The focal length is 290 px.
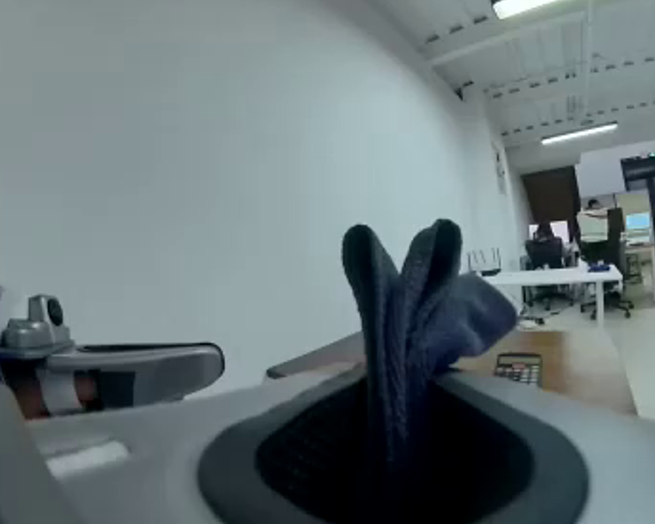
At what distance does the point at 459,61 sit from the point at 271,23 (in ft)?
7.331

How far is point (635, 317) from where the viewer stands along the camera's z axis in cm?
192.1

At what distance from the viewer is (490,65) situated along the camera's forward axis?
224.6 cm

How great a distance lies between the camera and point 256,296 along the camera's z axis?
101.7cm

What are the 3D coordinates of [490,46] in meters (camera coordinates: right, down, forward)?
(1.457, -2.059, 1.956)

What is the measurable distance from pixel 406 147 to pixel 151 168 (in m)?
1.538

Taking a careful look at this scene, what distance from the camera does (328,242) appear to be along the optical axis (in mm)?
1259

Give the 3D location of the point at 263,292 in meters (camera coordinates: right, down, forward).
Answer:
(-0.225, 0.108, 1.038)

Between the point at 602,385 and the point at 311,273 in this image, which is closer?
the point at 602,385

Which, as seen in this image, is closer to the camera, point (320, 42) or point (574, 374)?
point (574, 374)

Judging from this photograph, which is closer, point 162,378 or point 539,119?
point 162,378

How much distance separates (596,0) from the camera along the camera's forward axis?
92.1 centimetres

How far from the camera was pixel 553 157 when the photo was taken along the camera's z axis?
3.349m

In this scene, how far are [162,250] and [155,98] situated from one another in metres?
0.460

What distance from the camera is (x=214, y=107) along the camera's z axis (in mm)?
911

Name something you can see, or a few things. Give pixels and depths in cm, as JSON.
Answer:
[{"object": "cloth", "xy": [408, 292], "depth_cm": 9.9}]

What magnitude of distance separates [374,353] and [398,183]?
67.66 inches

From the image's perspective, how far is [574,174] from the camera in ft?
11.021
